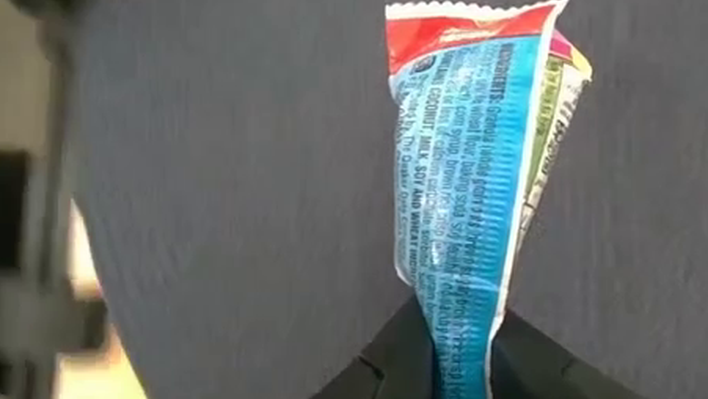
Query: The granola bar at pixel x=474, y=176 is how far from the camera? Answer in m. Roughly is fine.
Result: Approximately 0.08 m.
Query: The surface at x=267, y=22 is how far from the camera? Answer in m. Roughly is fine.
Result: Approximately 0.18 m.
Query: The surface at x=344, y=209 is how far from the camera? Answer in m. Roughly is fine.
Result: Approximately 0.16 m.
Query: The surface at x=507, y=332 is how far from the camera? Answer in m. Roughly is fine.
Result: Approximately 0.08 m.
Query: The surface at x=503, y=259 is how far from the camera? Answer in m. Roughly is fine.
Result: Approximately 0.08 m.
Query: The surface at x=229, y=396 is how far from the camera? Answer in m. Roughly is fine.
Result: Approximately 0.16 m.
